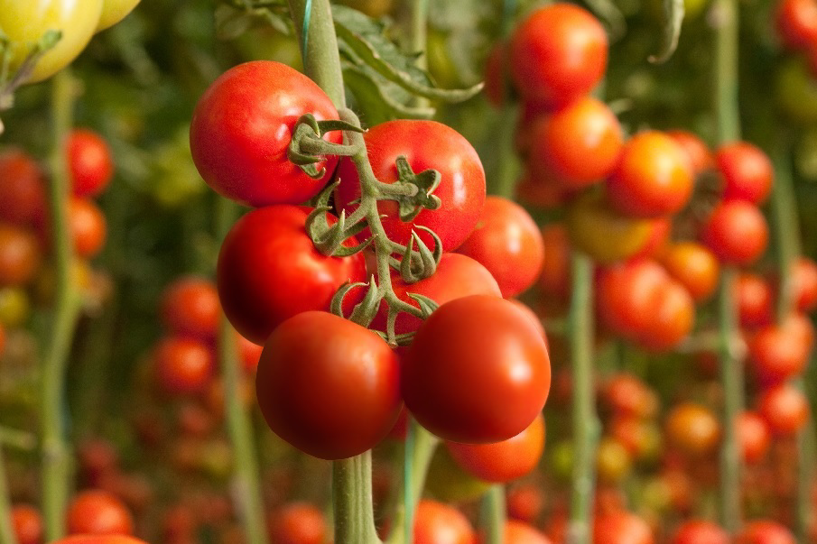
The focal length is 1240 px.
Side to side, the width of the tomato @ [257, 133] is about 1.8 in.
